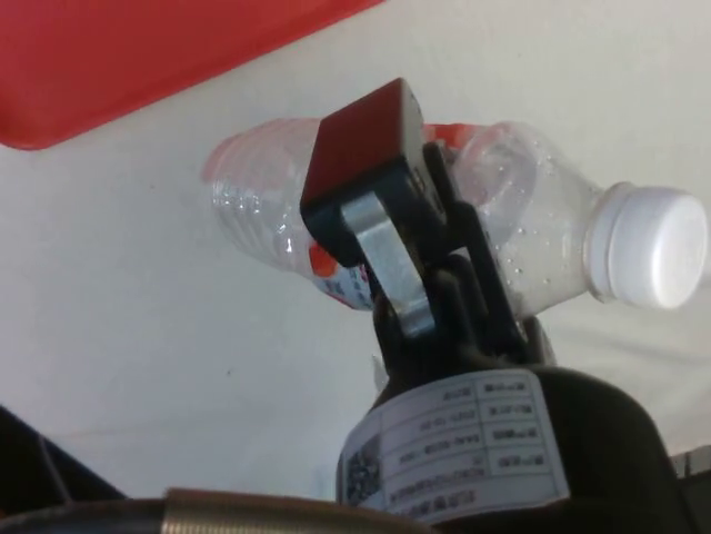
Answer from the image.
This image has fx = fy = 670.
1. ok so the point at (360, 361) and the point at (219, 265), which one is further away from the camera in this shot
the point at (360, 361)
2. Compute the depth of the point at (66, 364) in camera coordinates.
0.663 m
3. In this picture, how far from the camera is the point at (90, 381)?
0.686 m
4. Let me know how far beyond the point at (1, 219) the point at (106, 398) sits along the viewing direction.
0.171 m
